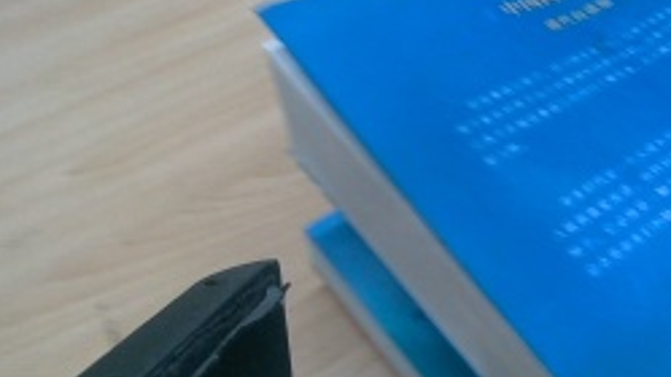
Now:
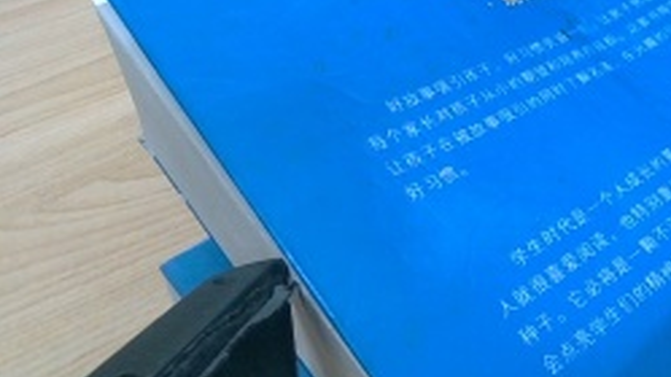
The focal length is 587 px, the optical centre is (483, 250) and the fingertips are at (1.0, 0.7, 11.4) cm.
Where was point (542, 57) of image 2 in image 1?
[579, 66]
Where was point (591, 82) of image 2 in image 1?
[617, 81]
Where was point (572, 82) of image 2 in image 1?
[602, 82]
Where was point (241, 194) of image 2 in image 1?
[380, 167]
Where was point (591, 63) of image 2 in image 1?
[617, 67]
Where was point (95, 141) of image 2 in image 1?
[250, 147]
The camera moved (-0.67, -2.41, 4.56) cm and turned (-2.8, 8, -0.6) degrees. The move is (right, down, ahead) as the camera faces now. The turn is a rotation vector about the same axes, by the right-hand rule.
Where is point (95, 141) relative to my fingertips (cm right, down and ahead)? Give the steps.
Match in image 1: (250, 147)
Lens distortion: small
With the camera's turn undone = (250, 147) rotated by (2.8, -8, 0.6) degrees = (147, 106)
Shift in x = 147 - 95 = 52 px
Pixels from centre = 147 - 483 = -336 px
Depth = (focal length × move right - pixels from centre × move ahead) / shift = (587 × (-0.67) - (-336) × 4.56) / 52 = (-393.29 - (-1532.16)) / 52 = 1138.87 / 52 = 21.9 cm
Right of the camera = (x - centre x) × depth / focal length = (95 - 483) × 21.9 / 587 = -14.5 cm
Down from the camera = (y - centre y) × depth / focal length = (141 - 250) × 21.9 / 587 = -4.1 cm
From the fingertips = (right, down, depth) - fingertips = (-14.5, -4.1, 21.9) - (1.0, 0.7, 11.4) = (-15.5, -4.8, 10.5) cm
Between the fingers? no
